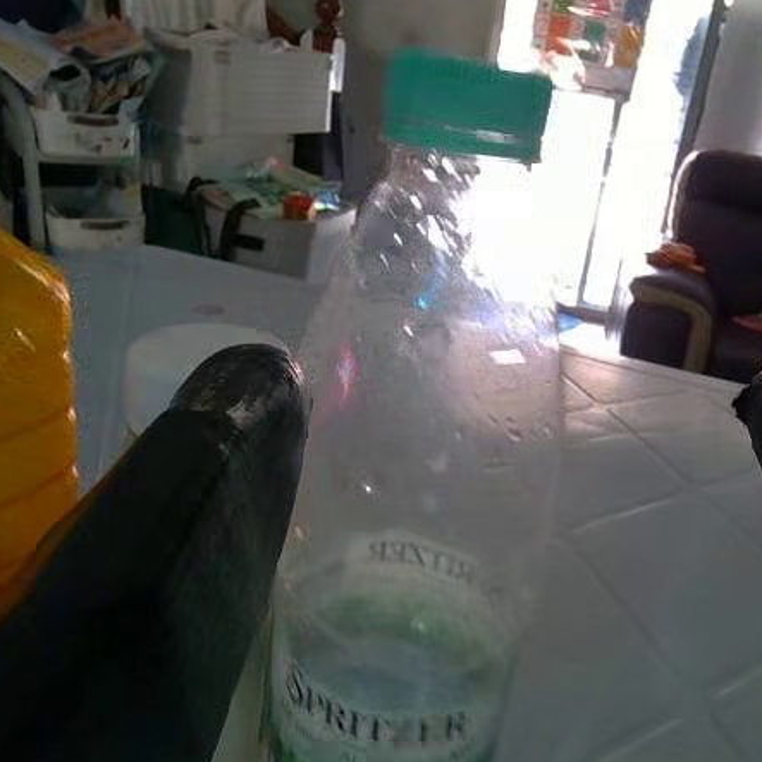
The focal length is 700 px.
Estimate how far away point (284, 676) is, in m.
0.143
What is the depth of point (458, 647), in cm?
13.9
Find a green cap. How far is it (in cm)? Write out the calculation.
Pixel: (454, 105)
Edge pixels: (388, 92), (545, 121)
Apparent span = sqrt((545 - 388)^2 + (121 - 92)^2) = 160 px
Physical span: about 3.0 cm
Distance = focal length * physical span / apparent span = 700 * 3.0 / 160 = 13.1 cm
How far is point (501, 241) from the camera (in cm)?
13.0
